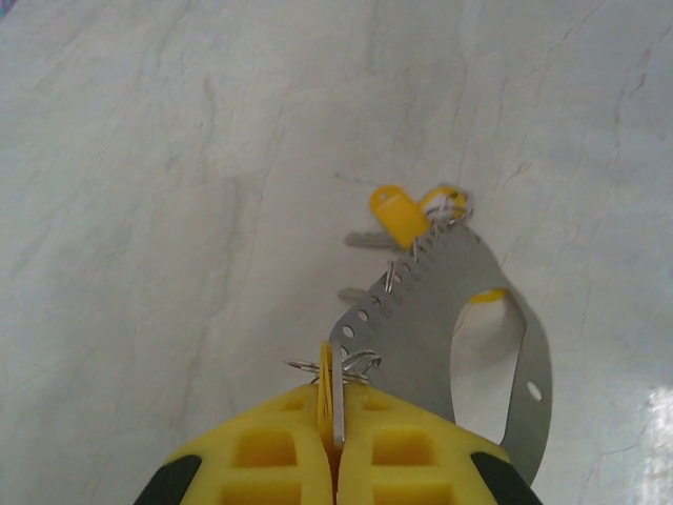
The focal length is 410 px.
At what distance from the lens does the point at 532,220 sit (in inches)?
9.00

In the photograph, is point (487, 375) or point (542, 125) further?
point (542, 125)

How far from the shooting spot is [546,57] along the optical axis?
0.265m

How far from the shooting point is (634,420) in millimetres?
186

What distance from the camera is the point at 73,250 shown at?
0.278 meters

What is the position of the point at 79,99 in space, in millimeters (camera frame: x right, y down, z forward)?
(-203, -125, 331)

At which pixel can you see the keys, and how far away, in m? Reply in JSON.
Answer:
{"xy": [399, 208], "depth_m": 0.227}

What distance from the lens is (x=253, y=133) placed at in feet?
0.937

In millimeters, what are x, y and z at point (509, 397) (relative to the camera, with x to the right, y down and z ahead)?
(87, 70, 199)

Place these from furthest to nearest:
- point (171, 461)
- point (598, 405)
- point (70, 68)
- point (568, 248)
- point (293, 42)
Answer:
point (70, 68) → point (293, 42) → point (568, 248) → point (598, 405) → point (171, 461)

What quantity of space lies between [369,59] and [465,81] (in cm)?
6.9

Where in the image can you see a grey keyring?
(454,282)

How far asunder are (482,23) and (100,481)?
37.0cm

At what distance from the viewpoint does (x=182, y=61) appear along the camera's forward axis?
324 millimetres

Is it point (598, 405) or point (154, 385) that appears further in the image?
point (154, 385)

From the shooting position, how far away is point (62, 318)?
0.855 ft

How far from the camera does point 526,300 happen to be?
0.214m

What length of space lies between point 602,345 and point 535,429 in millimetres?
59

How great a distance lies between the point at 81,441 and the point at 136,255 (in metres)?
0.112
